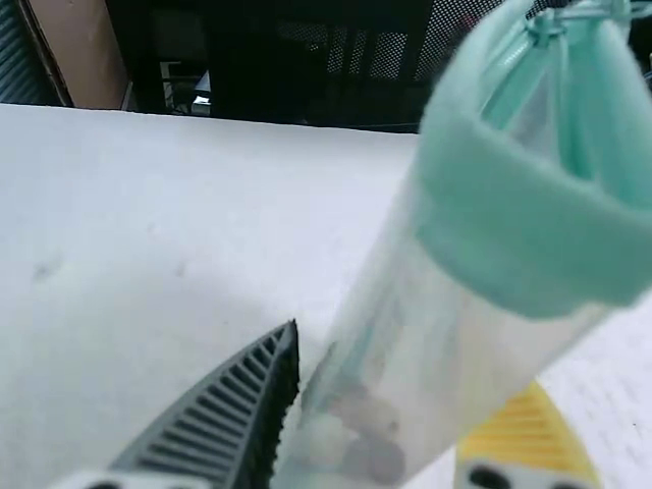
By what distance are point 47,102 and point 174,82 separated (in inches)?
27.56

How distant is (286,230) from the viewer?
13.74 inches

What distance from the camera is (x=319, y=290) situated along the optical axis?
12.17 inches

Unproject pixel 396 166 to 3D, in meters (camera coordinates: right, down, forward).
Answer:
(0.066, -0.075, 0.436)

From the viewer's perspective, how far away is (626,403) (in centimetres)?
27.8

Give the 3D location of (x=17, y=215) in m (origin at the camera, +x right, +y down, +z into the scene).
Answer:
(-0.215, -0.021, 0.321)

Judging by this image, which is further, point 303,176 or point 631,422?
point 303,176

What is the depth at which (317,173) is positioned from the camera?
40.9 cm

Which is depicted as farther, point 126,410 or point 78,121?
point 78,121

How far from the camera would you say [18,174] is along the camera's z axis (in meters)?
0.352

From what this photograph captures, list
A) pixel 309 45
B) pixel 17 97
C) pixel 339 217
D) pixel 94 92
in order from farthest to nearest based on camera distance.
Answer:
pixel 94 92 → pixel 17 97 → pixel 309 45 → pixel 339 217

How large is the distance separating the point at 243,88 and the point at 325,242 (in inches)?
13.58

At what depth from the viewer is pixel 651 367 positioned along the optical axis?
301mm

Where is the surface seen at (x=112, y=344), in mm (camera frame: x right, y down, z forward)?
(-120, 56, 259)

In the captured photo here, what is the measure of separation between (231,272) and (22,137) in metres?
0.234

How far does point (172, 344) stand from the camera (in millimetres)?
264

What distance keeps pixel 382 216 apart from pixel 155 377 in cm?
21.2

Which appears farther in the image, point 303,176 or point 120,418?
point 303,176

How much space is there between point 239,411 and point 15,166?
357 millimetres

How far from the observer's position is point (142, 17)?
1.337 m

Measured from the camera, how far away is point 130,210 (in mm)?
341

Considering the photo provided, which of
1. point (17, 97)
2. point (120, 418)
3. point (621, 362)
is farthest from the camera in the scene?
point (17, 97)

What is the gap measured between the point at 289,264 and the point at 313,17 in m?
0.323
